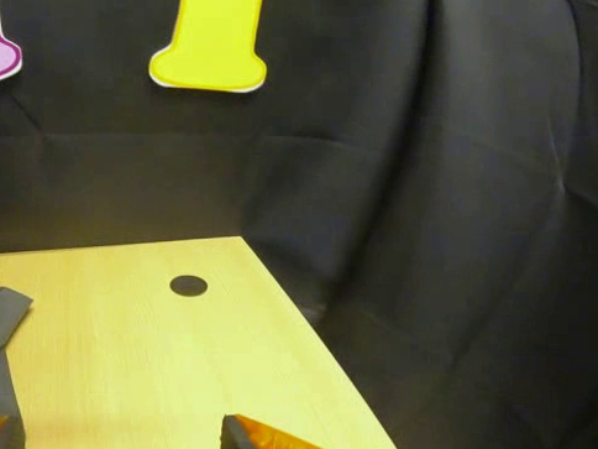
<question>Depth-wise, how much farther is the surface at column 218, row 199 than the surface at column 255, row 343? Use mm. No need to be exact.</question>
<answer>171 mm.</answer>
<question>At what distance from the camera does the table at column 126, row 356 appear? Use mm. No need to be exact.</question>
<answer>361 mm.</answer>
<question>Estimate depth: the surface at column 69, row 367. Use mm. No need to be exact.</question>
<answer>321 mm.</answer>
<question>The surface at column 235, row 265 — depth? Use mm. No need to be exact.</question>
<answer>582 mm.</answer>
